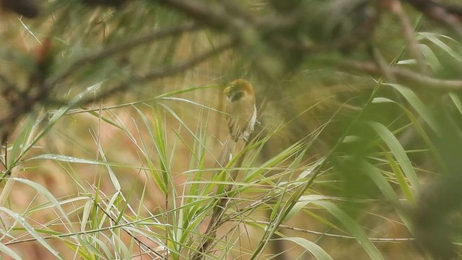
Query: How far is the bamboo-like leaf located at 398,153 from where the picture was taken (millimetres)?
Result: 997 mm
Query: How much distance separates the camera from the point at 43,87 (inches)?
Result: 30.1 in
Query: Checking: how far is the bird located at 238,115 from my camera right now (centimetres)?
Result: 111.4 cm
